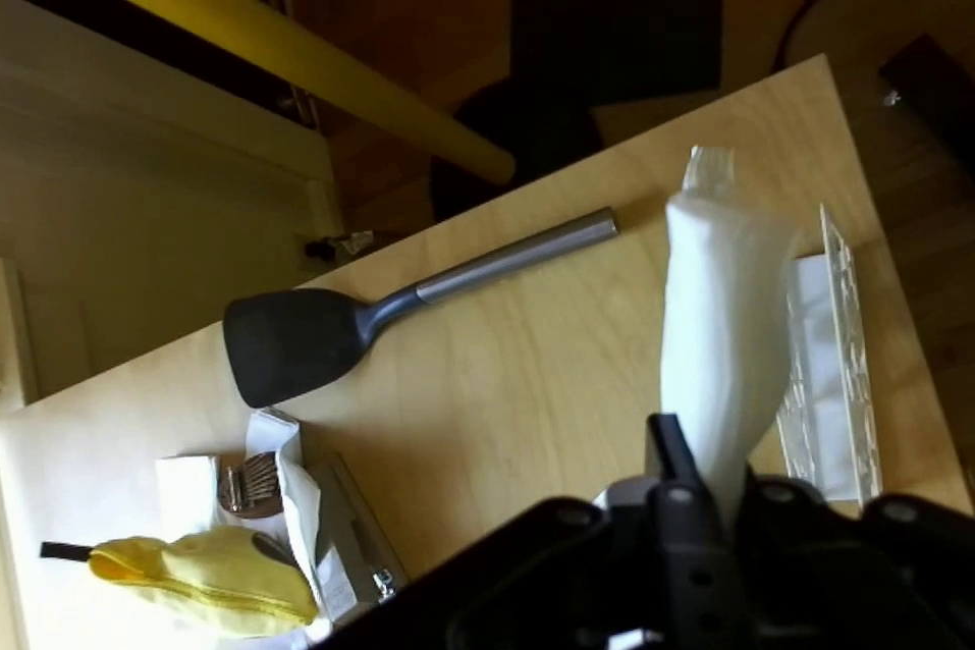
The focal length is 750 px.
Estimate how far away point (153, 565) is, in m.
0.618
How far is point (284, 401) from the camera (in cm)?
65.2
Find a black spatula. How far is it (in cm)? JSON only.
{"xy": [300, 332], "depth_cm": 59.7}
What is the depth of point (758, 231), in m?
0.149
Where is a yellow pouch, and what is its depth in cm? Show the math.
Position in the image: (222, 577)
Edges: (190, 618), (226, 525)
Size in the image = √((226 - 190)² + (618 - 525)²) = 100 px
Physical size ≈ 7.9 cm
Distance from the camera = focal length × physical size / size in the image = 750 × 7.9 / 100 = 59.2 cm
